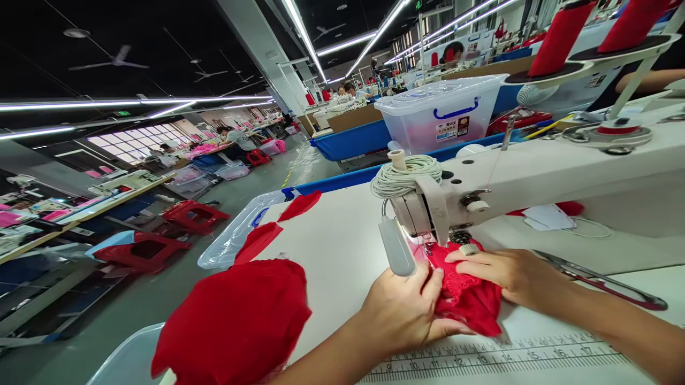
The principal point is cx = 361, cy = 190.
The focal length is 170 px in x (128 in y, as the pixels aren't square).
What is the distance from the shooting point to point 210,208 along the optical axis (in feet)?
8.48

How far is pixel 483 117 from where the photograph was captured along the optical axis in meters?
0.71

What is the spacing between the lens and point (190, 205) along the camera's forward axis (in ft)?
7.34

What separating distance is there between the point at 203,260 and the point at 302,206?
1.790 feet

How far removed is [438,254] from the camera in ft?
1.00

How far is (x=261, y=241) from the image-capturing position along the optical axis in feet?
1.57

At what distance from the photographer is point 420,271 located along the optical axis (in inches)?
9.81

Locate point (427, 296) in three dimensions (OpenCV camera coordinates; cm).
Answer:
(8.5, 18.1, 21.9)

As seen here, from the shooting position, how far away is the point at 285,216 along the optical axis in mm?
550

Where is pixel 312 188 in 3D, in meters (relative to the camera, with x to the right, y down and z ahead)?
(-0.214, -0.017, 0.747)

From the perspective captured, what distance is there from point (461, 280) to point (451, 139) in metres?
0.77

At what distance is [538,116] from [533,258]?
2063 millimetres

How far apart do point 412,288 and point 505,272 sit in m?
0.11

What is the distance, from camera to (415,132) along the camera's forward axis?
2.417 ft

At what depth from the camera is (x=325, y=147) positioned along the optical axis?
1574 mm

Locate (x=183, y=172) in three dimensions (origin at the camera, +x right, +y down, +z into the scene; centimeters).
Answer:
(-522.9, -73.8, 501.2)

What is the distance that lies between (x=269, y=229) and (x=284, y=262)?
0.21 meters
